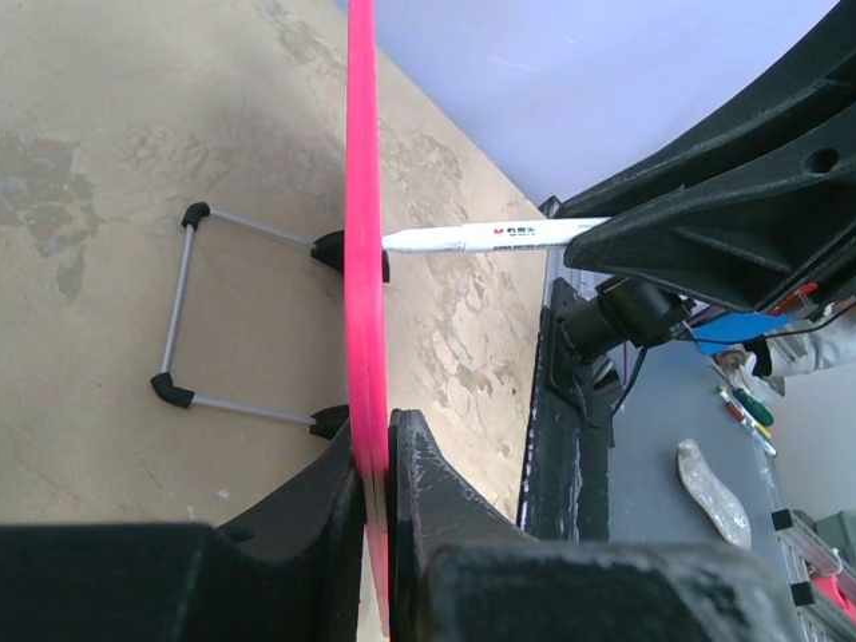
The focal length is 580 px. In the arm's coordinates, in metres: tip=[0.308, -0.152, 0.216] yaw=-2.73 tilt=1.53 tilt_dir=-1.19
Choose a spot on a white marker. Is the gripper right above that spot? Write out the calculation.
White marker: pixel (512, 234)
Where the gripper would land: (135, 594)
Gap right in the image ≈ 0.033 m
Gap up in the image ≈ 0.076 m
Image right, in the arm's axes = (cos(yaw), sin(yaw)) = (cos(-2.73), sin(-2.73)) = (-0.916, -0.400)
Image up, in the arm's axes = (-sin(yaw), cos(yaw)) = (0.400, -0.916)
Move = gap right × image right + gap up × image up = 0.033 × (-0.916, -0.400) + 0.076 × (0.400, -0.916) = (0.000, -0.083) m
Target = tip + move = (0.308, -0.152) + (0.000, -0.083) = (0.308, -0.235) m
Length of the move = √(0.000² + (-0.083)²) = 0.083 m
Lined up (within 0.02 m)? 0.083 ≥ 0.02, so no
